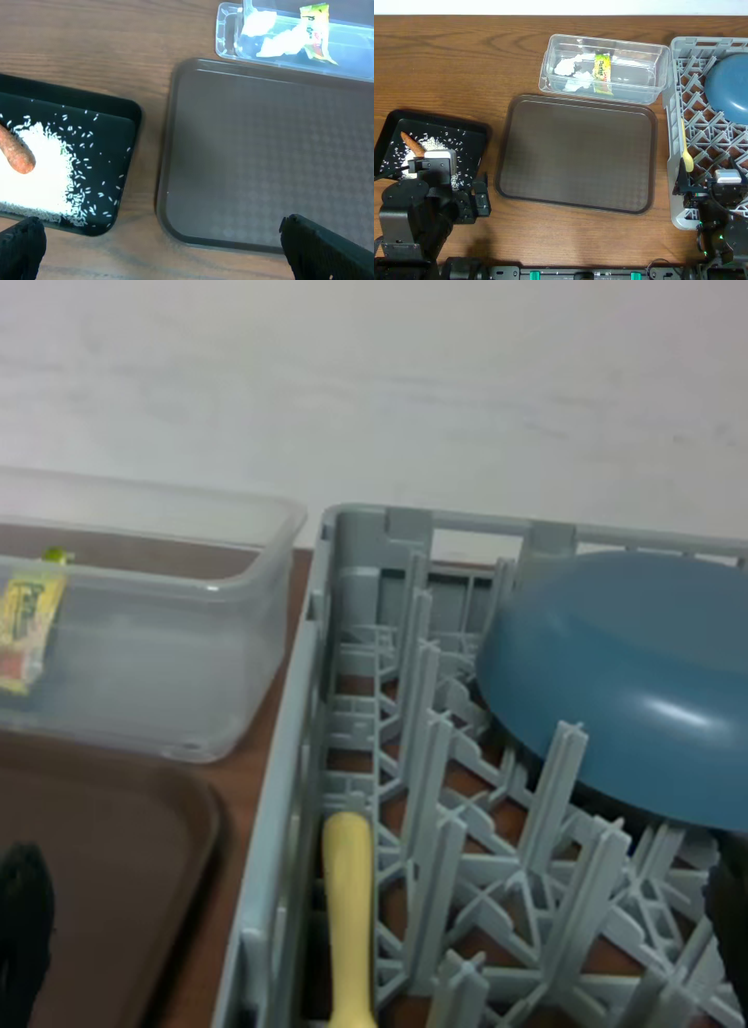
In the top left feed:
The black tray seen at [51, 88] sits 13.1 inches from the gripper's fingertips.
